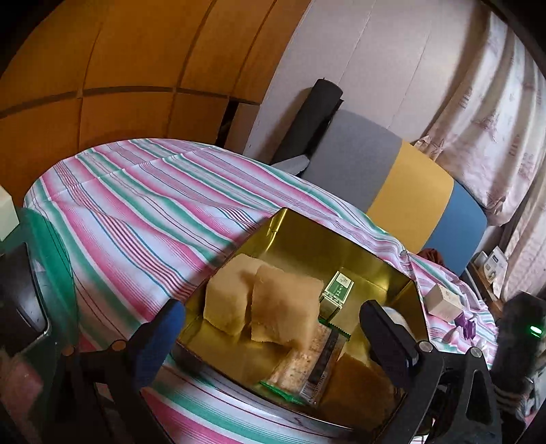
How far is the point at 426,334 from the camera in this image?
0.206 metres

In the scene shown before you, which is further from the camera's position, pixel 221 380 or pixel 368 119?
pixel 368 119

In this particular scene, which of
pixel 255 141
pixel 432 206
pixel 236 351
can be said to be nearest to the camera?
pixel 236 351

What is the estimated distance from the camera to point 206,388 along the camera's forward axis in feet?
0.460

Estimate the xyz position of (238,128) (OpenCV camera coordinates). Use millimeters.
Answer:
(-200, -669, 1135)

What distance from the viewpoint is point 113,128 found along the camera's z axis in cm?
44.2

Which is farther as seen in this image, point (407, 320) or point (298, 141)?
point (298, 141)

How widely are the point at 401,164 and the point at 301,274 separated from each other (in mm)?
922

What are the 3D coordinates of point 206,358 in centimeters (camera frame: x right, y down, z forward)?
(-5.9, 10.9, 16.3)

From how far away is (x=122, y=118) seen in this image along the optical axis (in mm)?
454

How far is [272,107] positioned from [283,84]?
0.596 feet

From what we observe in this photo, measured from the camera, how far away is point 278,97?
1151mm

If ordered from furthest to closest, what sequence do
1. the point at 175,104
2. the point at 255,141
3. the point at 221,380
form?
the point at 255,141 → the point at 175,104 → the point at 221,380

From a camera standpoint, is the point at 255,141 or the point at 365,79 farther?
the point at 255,141

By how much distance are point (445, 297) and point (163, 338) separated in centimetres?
48.7

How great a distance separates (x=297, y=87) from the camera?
1.077 metres

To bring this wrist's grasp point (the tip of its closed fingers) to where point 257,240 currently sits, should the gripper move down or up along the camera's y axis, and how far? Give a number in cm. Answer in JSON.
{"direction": "up", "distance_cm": 3.2}

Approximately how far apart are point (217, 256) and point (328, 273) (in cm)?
17.7

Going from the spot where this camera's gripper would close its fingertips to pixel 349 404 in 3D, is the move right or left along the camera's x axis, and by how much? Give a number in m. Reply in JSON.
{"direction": "right", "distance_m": 0.068}

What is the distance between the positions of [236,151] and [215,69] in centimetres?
64.7

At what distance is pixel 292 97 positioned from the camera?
3.689ft

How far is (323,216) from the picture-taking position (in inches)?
19.01

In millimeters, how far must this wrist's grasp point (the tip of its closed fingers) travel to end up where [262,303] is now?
46

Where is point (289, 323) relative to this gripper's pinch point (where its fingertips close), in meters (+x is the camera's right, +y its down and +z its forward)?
(0.016, 0.036, 0.035)

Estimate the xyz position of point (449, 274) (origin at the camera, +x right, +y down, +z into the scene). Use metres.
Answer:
(0.603, 0.119, 0.514)

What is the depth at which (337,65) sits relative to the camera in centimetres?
91.6

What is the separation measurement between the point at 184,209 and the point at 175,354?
236mm
